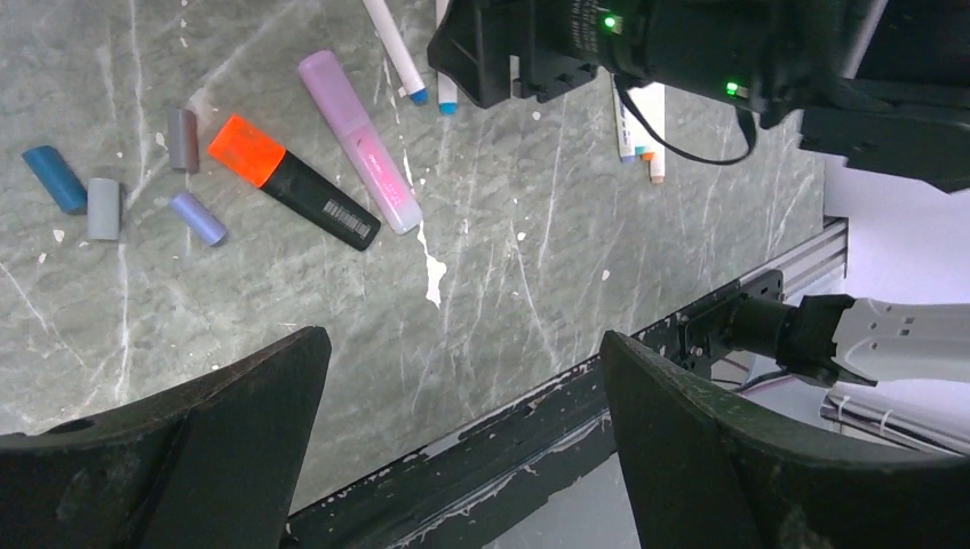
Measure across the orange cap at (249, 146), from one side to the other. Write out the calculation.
Real size ≈ 2.7 cm
Edges: (233, 171), (260, 130)
Apparent size = sqrt((260 - 233)^2 + (171 - 130)^2) = 49 px
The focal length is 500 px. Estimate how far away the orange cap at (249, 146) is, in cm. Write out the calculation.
Distance from the camera = focal length * real size / apparent size = 500 * 2.7 / 49 = 27.6 cm
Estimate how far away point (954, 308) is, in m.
0.391
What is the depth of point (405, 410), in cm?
36.6
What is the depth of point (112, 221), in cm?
24.3
